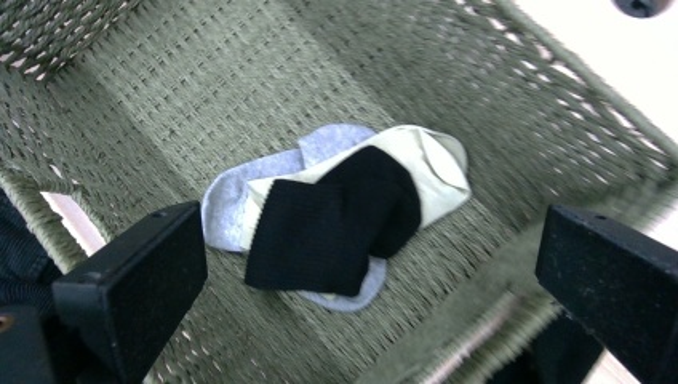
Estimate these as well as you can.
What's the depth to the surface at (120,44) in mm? 312 millimetres
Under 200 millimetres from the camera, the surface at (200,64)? no
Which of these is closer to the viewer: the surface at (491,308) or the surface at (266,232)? the surface at (491,308)
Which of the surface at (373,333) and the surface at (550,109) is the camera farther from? the surface at (373,333)
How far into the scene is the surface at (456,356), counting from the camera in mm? 174 millimetres
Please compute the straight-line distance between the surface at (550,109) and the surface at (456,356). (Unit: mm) 146 millimetres
